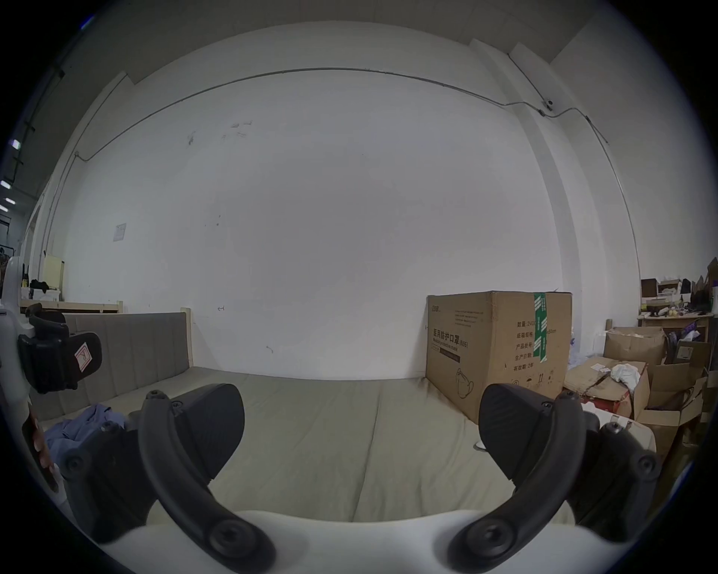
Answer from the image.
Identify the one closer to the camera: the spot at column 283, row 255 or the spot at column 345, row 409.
the spot at column 345, row 409

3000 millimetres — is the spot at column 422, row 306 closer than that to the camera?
yes

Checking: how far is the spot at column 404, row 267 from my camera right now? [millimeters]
1232 millimetres

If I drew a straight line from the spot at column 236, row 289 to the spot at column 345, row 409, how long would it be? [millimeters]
912 millimetres

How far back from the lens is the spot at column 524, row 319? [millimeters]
618 millimetres

